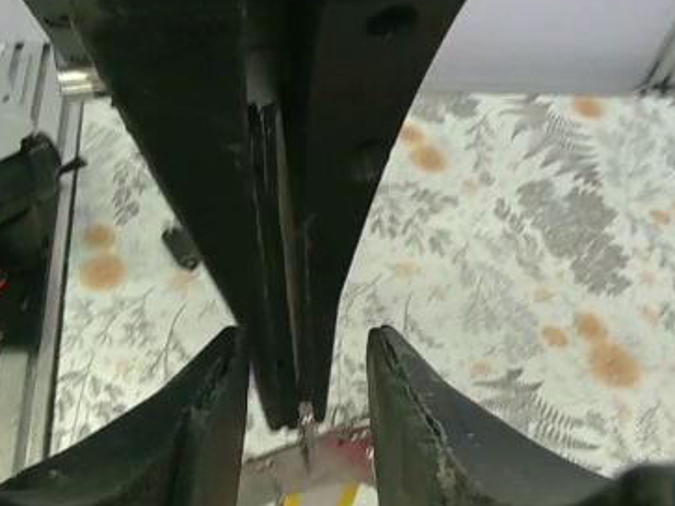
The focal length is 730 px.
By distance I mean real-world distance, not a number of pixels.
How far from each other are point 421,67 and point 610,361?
594mm

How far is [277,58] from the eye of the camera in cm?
11.2

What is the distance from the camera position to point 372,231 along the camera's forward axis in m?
0.699

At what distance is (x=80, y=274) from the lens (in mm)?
619

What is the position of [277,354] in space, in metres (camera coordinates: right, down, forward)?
(-0.013, 0.022, 0.157)

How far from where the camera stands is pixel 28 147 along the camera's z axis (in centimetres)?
51.6

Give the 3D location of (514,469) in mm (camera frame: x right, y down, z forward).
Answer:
(18, 23, 77)

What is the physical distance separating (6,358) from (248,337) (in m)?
0.476

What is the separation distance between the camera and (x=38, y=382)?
21.69 inches

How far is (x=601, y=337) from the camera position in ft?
2.164

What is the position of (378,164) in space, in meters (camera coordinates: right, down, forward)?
(0.007, -0.016, 0.130)

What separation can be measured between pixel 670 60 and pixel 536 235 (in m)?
0.382

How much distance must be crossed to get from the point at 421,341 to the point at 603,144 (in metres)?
0.371

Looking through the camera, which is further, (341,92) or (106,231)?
(106,231)

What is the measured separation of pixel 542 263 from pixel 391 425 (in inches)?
24.73

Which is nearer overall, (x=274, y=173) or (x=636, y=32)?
(x=274, y=173)

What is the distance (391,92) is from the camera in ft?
0.373

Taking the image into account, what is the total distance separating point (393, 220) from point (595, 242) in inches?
8.13

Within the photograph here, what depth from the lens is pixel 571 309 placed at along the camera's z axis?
67.5cm

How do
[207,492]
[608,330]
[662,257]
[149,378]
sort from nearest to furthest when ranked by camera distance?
[207,492] < [149,378] < [608,330] < [662,257]

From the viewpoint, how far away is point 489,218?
73.4cm

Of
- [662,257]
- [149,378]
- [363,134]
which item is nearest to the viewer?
[363,134]
